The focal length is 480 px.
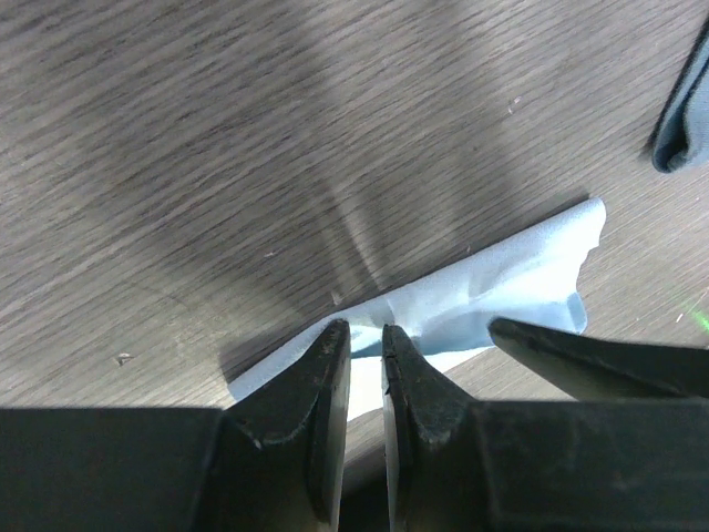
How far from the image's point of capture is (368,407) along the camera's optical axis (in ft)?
0.627

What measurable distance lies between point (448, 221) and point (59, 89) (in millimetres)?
98

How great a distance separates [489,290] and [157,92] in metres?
0.120

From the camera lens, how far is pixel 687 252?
227 mm

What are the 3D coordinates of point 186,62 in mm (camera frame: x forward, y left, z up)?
(84, 29, 35)

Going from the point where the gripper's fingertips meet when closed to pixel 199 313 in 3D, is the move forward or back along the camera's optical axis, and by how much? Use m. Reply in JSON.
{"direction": "back", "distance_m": 0.027}

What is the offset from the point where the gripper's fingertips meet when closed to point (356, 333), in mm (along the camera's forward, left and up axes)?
(3, 2, -3)

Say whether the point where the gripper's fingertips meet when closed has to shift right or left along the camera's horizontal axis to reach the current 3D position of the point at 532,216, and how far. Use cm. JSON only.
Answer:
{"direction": "right", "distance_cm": 5.6}

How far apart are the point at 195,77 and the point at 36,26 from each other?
0.024 m

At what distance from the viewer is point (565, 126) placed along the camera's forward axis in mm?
134

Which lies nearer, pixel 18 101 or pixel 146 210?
pixel 18 101

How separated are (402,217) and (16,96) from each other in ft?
0.283

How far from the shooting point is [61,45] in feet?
0.245

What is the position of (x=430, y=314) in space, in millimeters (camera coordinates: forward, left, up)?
(161, -26, -16)

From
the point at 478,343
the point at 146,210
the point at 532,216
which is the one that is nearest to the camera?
the point at 146,210

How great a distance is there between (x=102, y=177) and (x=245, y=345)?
2.48 inches

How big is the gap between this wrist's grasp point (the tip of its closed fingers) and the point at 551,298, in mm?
85

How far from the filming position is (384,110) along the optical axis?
10.6 centimetres

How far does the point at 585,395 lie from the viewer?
0.457 feet

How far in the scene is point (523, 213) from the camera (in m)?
0.152

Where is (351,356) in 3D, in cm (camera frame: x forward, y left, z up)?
(16.0, 0.1, -3.0)

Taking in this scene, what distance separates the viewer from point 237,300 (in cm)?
12.5

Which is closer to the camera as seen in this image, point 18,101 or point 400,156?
point 18,101

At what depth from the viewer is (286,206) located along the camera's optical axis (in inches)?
4.41

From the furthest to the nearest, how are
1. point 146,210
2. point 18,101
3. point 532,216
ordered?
point 532,216 → point 146,210 → point 18,101

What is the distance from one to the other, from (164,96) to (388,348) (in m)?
0.071

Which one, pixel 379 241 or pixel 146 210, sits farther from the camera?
pixel 379 241
